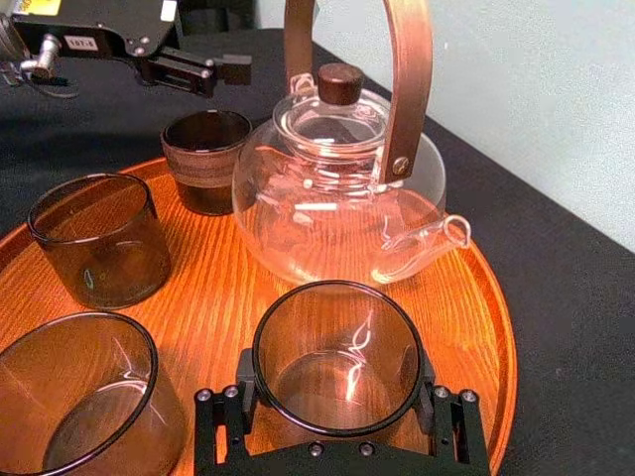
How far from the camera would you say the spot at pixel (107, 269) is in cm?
22.7 centimeters.
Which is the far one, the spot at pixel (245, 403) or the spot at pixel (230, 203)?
The spot at pixel (230, 203).
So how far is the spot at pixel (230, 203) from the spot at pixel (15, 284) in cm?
15.5 centimeters.
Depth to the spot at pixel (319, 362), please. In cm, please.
20.3 centimeters.
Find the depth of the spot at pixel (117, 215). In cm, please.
27.0 centimeters.
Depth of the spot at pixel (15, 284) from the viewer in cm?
26.1 centimeters.
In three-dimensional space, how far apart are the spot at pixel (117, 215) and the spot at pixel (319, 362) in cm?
17.6 centimeters.
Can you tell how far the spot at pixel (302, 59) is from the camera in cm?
26.7 centimeters.
